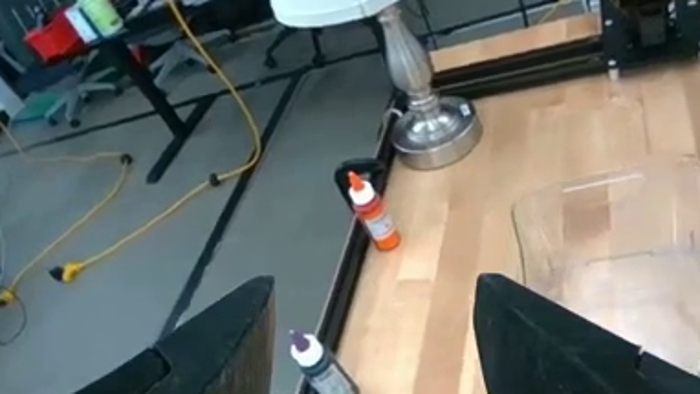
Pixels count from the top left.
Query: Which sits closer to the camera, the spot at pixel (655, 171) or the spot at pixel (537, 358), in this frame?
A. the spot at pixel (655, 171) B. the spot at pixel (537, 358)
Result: B. the spot at pixel (537, 358)
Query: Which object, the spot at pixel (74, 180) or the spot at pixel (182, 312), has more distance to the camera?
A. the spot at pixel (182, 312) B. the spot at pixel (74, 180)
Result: B. the spot at pixel (74, 180)
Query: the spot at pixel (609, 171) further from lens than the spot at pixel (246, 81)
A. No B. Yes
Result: A. No
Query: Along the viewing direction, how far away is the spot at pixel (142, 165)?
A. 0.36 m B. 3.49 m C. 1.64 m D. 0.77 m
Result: B. 3.49 m
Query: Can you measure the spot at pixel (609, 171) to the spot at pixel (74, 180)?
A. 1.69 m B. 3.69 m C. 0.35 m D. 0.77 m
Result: B. 3.69 m
